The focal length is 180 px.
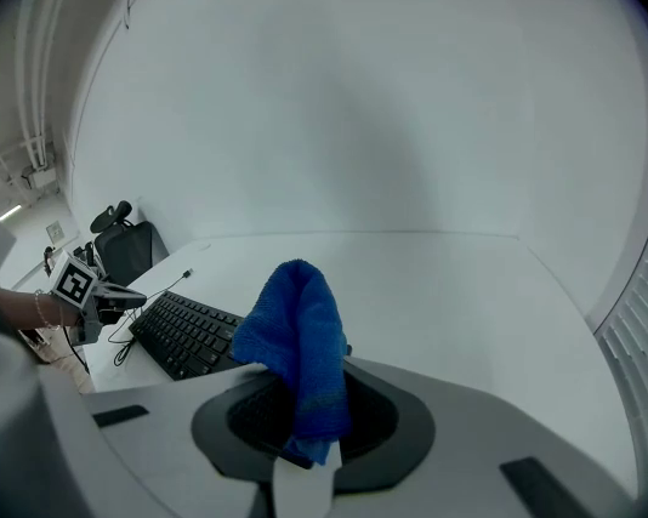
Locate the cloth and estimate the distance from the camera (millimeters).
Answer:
(297, 341), 89 millimeters

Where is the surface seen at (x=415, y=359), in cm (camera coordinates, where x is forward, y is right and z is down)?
(18.5, 10.7, 11.6)

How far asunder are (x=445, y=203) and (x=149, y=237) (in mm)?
1365

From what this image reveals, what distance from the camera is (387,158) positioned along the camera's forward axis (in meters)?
0.376

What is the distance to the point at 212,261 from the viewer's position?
1.618 feet

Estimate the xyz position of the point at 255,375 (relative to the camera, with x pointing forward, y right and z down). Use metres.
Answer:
(0.073, -0.031, 0.053)

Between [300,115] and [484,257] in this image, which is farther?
[300,115]

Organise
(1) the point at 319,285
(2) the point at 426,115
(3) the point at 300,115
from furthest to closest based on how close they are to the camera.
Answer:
(3) the point at 300,115
(2) the point at 426,115
(1) the point at 319,285

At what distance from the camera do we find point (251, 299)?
1.073 feet

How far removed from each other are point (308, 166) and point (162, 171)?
2.298 feet

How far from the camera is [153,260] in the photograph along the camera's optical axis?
1006mm

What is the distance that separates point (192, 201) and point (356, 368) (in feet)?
2.727

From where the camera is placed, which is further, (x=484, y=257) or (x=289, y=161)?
(x=289, y=161)

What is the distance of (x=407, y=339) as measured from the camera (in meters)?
0.211

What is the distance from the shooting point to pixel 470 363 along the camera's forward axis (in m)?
0.163

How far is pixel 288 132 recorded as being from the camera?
1.349 feet

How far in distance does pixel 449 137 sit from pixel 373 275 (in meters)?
0.338

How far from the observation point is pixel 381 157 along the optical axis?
1.245 feet
